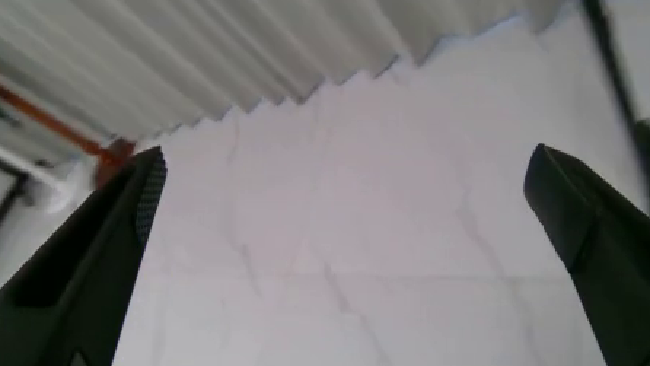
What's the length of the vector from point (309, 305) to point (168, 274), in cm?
roughly 70.9 cm

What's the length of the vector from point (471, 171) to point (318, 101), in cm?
roughly 75.9 cm

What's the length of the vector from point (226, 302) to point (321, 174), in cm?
roughly 52.1 cm

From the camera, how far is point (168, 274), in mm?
Point (168, 274) sits about 1781 mm away.

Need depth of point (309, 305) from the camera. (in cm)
Depth: 133.3 cm.

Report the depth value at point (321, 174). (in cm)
161.0 cm from the camera.

